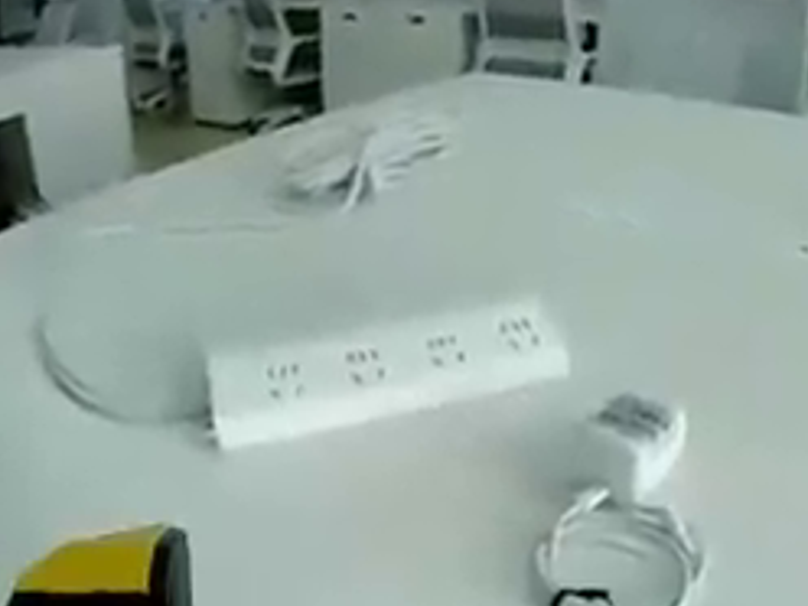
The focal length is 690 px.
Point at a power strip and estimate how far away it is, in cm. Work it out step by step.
Position in the image: (418, 363)
Edge pixels: (212, 402), (566, 342)
Apparent size = √((566 - 212)² + (402 - 342)²) = 359 px
Actual size ≈ 19.8 cm
Distance = focal length × actual size / apparent size = 690 × 19.8 / 359 = 38.1 cm
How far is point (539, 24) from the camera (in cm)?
264.3
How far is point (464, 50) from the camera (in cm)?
284.8
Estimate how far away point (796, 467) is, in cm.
32.0
